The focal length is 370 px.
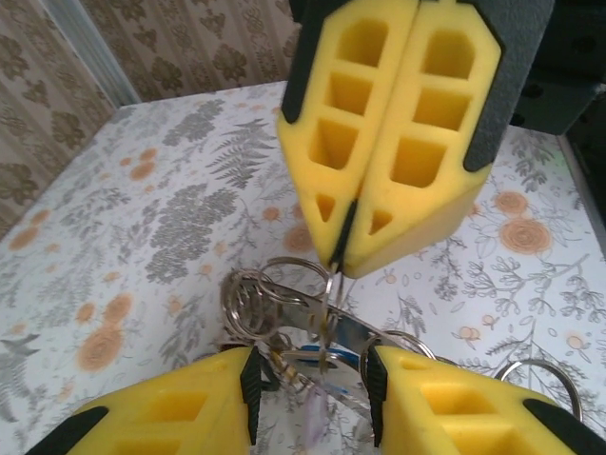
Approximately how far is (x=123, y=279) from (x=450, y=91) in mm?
410

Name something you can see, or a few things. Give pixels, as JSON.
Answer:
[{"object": "keys", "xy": [380, 333]}]

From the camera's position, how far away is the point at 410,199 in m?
0.08

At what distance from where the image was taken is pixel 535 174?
35.7cm

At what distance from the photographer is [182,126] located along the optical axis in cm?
61.4

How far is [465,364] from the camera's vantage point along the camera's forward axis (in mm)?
260

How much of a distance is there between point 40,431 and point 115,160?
40.6 cm

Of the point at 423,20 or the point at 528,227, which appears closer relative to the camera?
the point at 423,20

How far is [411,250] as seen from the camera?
96 millimetres

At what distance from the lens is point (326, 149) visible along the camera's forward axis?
0.09 meters

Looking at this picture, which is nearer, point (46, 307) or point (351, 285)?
point (351, 285)

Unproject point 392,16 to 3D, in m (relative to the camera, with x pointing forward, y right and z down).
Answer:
(0.081, 0.020, -0.047)

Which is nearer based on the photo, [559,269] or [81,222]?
[559,269]

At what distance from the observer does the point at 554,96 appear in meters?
0.11

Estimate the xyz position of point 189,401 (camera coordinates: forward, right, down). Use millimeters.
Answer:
(71, -22, 33)

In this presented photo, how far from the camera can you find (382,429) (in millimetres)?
79

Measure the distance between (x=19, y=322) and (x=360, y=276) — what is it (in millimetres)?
458
